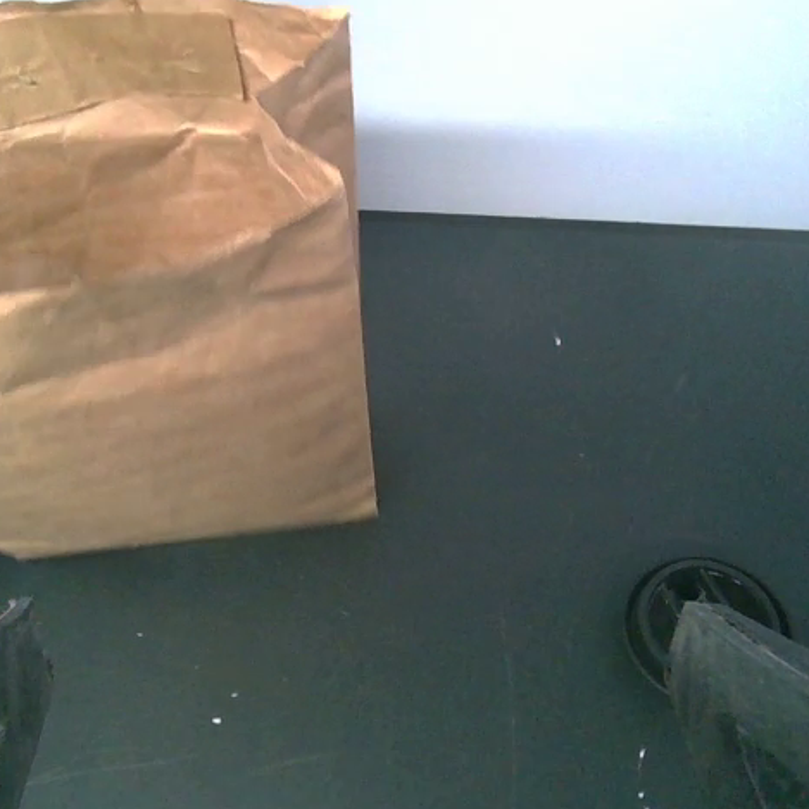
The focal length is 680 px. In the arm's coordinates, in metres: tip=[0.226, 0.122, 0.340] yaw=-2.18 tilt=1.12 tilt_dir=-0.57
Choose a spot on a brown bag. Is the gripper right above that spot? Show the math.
Brown bag: at (114, 181)
Going straight down, the gripper lands: below the image
Offset right in the image ≈ -0.125 m
Offset up in the image ≈ 0.254 m
Image right, in the arm's axes = (cos(yaw), sin(yaw)) = (cos(-2.18), sin(-2.18)) = (-0.572, -0.820)
Image up, in the arm's axes = (-sin(yaw), cos(yaw)) = (0.820, -0.572)
Move = offset right · image right + offset up · image up = -0.125 · (-0.572, -0.820) + 0.254 · (0.820, -0.572) = (0.280, -0.043) m
Goal = tip + move = (0.226, 0.122) + (0.280, -0.043) = (0.506, 0.079) m
Length of the move = √(0.280² + (-0.043)²) = 0.283 m
Lined up (within 0.02 m)? 0.283 ≥ 0.02, so no
